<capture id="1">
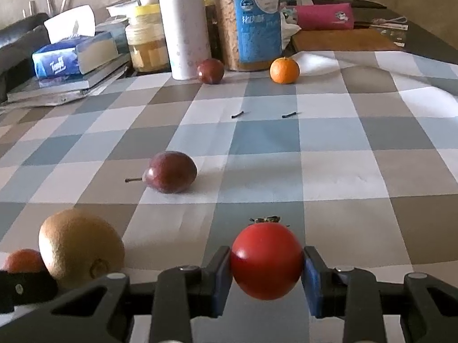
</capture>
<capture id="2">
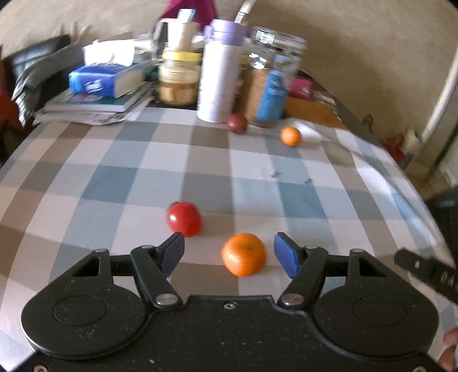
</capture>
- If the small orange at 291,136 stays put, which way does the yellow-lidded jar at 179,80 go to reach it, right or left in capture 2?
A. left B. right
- B
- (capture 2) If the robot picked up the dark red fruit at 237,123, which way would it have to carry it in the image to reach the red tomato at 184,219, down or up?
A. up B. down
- B
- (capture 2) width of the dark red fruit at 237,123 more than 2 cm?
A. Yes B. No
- A
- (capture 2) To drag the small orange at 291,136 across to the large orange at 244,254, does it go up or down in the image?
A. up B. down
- B
